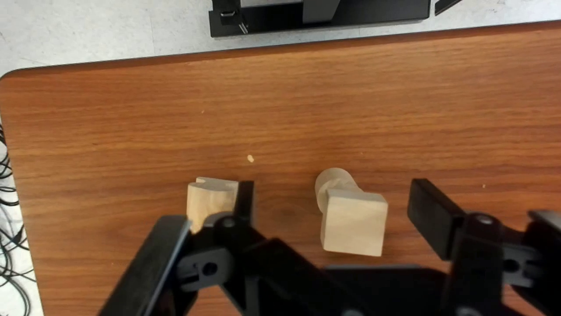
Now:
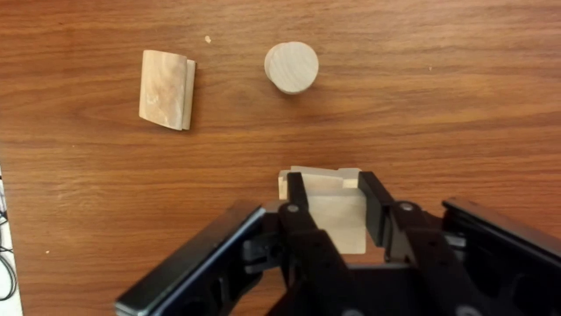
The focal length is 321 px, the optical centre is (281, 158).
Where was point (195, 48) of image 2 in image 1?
[237, 166]
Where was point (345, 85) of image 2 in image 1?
[394, 202]
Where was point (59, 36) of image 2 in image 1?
[94, 157]
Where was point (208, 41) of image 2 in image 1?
[251, 160]
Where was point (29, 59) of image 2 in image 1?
[63, 180]
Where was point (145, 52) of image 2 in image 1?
[190, 187]
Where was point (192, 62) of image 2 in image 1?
[236, 187]
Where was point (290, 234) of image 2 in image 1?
on the gripper
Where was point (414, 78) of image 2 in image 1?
[467, 195]
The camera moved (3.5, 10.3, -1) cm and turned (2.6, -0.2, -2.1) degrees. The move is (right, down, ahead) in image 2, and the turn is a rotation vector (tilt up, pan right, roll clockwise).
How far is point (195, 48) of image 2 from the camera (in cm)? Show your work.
In image 1: (237, 166)
Lens distortion: small
Corrected for the turn = (237, 166) rotated by (-2.6, 0.2, 2.1) degrees = (238, 179)
Parallax in y = 179 - 48 = 131 px
Pixels from centre = 179 - 158 = 21 px
Depth = (focal length · move down - pixels from centre · move ahead) / parallax = (321 · 10.3 - 21 · (-1)) / 131 = (3306.3 - (-21)) / 131 = 3327.3 / 131 = 25.4 cm
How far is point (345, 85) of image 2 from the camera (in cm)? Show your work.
In image 1: (394, 202)
Lens distortion: small
Corrected for the turn = (394, 202) rotated by (-2.6, 0.2, 2.1) degrees = (394, 221)
Parallax in y = 221 - 85 = 136 px
Pixels from centre = 221 - 158 = 63 px
Depth = (focal length · move down - pixels from centre · move ahead) / parallax = (321 · 10.3 - 63 · (-1)) / 136 = (3306.3 - (-63)) / 136 = 3369.3 / 136 = 24.8 cm
